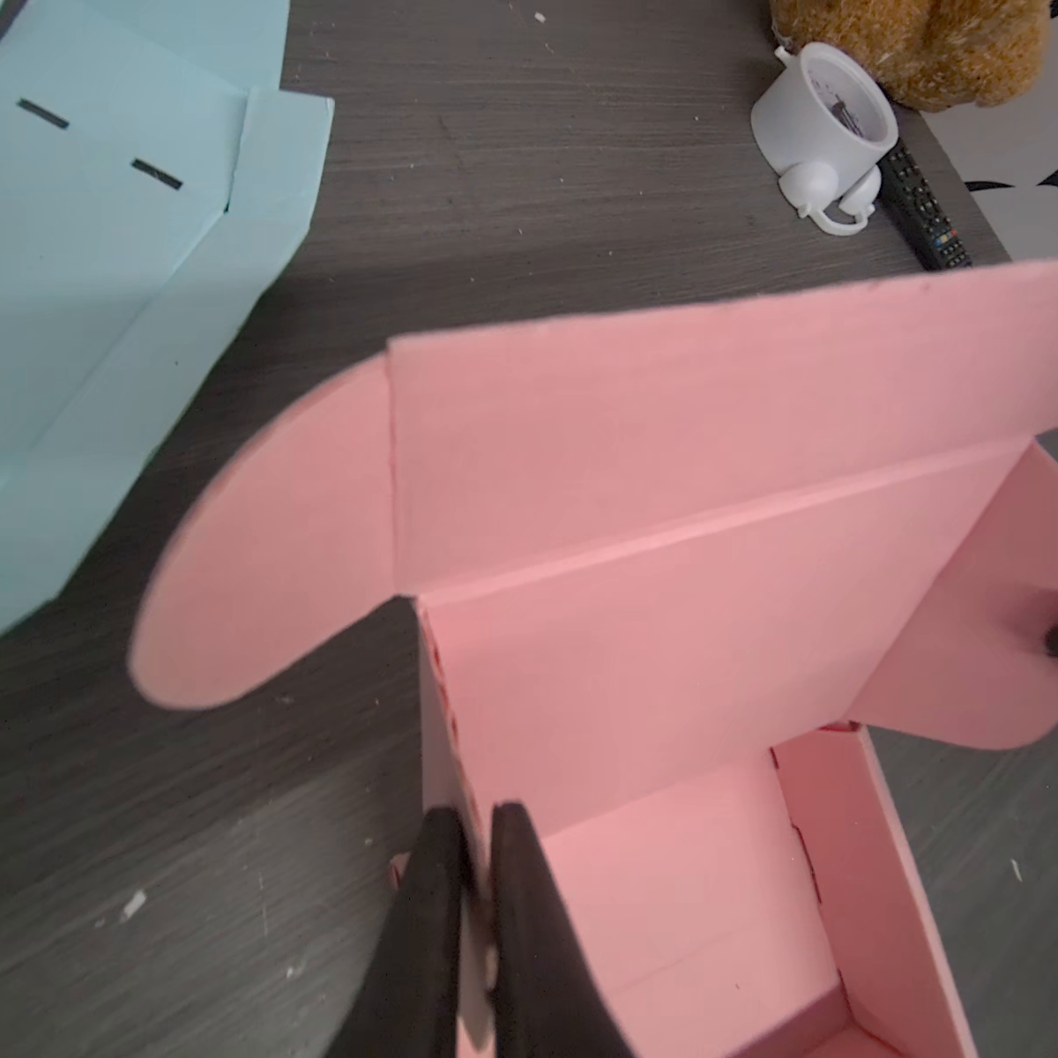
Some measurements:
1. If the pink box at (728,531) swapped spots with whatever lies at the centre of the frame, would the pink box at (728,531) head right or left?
Left.
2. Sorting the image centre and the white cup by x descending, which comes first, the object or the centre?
The object.
